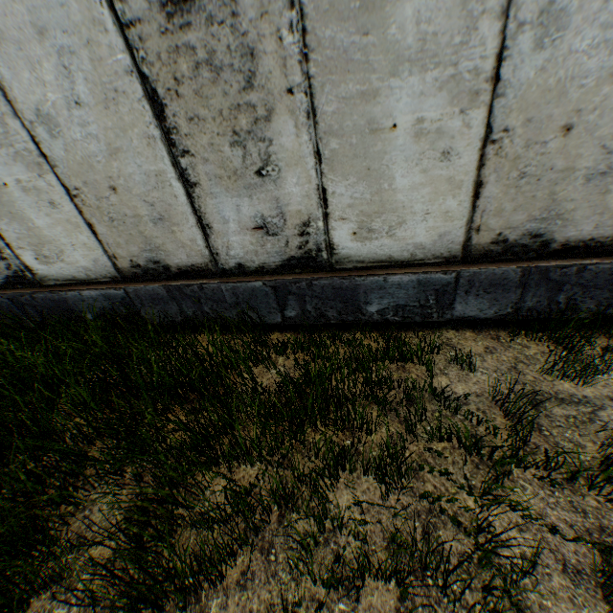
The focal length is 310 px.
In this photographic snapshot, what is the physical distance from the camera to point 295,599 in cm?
171

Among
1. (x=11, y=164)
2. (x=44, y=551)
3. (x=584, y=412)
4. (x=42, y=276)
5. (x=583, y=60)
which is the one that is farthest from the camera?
(x=42, y=276)

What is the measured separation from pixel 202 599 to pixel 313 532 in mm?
817

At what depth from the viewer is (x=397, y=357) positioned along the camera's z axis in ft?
10.2

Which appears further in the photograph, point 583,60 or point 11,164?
point 11,164

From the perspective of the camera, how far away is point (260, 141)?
2438 millimetres

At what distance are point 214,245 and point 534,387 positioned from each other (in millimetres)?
3275

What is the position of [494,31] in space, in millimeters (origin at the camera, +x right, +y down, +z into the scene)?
(1139, -1666, 1854)

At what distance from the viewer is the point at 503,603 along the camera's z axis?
1.73 metres

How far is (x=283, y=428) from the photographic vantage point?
259cm

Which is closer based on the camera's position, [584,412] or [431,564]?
[431,564]

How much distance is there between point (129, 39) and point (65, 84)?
695mm

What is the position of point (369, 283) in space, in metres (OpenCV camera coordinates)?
(0.63, -0.24, 3.10)

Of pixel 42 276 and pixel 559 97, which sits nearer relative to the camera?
pixel 559 97

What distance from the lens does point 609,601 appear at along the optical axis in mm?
1679

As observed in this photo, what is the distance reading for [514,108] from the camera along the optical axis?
2076mm

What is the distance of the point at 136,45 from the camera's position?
84.9 inches

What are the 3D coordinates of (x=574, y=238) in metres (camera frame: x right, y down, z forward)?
(2.24, -0.57, 2.57)

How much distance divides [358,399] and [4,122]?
396 cm

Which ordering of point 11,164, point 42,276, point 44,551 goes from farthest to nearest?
point 42,276, point 11,164, point 44,551

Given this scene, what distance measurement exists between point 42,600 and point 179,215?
10.0 feet

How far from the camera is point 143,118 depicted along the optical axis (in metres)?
2.46

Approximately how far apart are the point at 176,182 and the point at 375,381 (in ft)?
8.37
